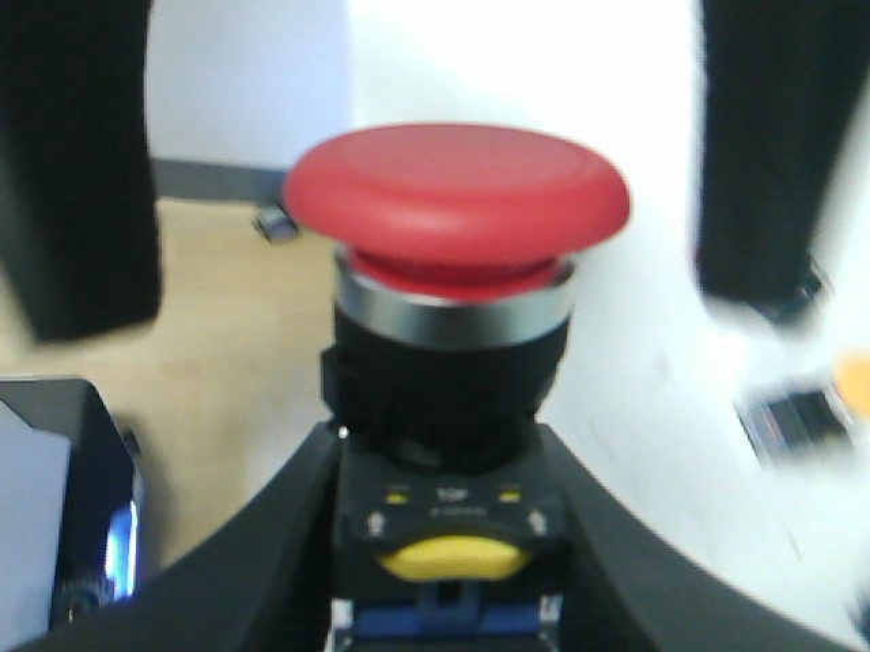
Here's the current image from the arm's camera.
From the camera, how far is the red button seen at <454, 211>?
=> Roughly 71 mm.
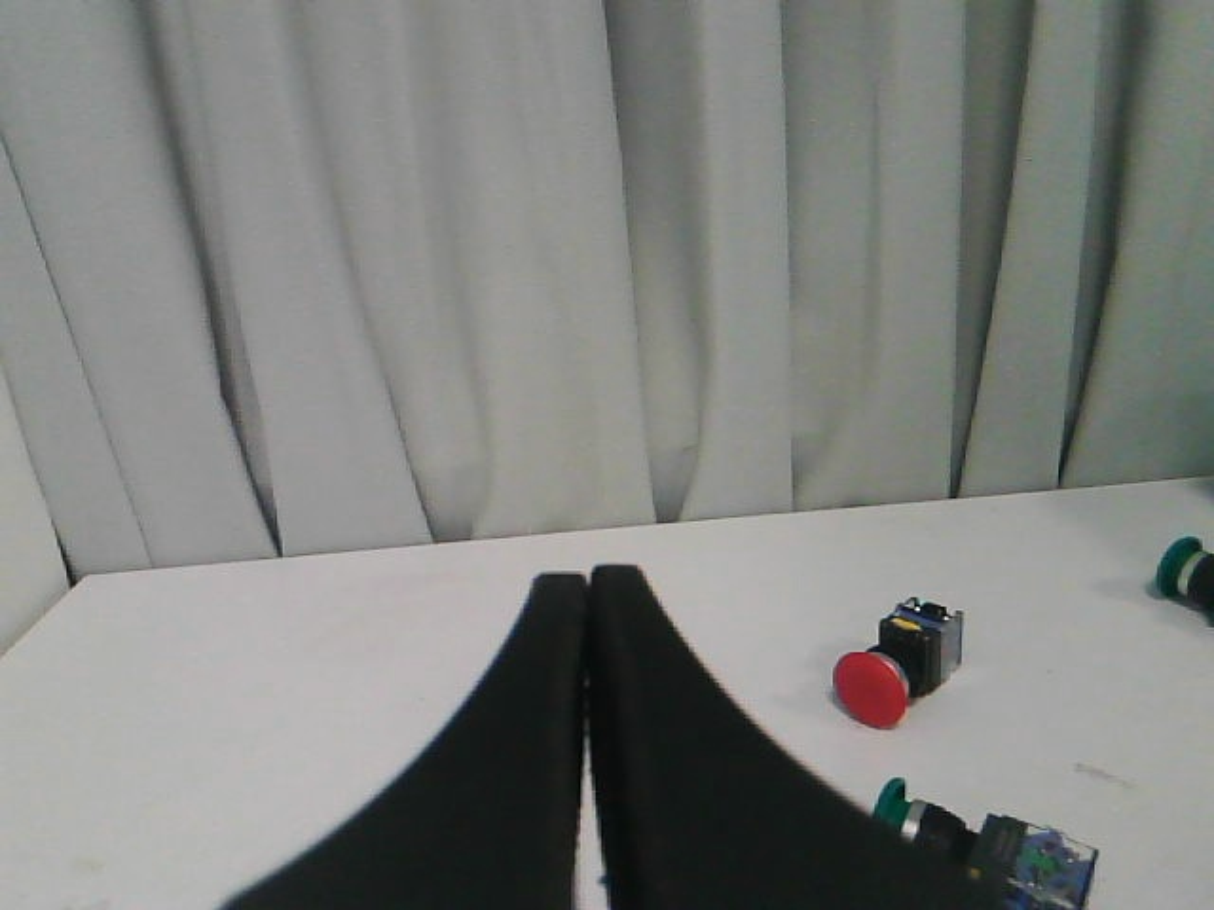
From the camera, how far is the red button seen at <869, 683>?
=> Roughly 457 mm.
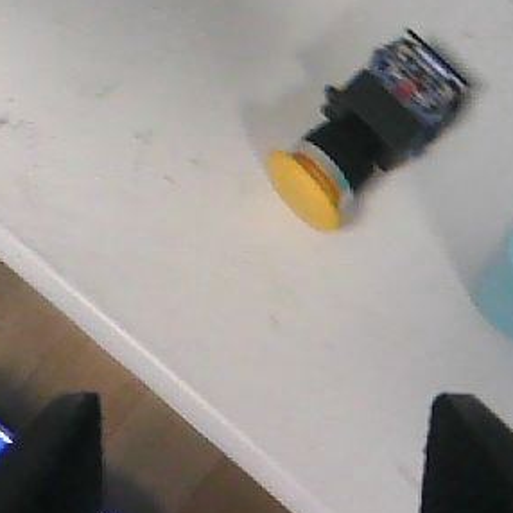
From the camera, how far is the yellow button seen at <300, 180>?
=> Roughly 317 mm.
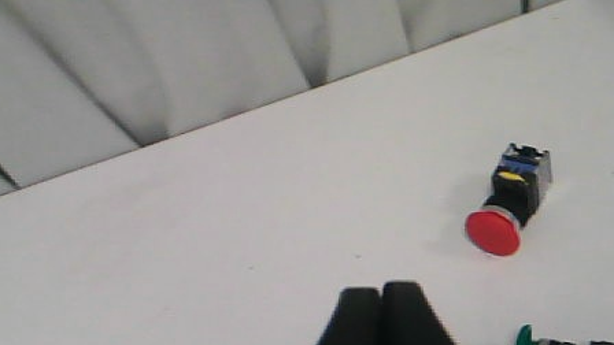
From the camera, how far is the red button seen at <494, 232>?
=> Roughly 440 mm.
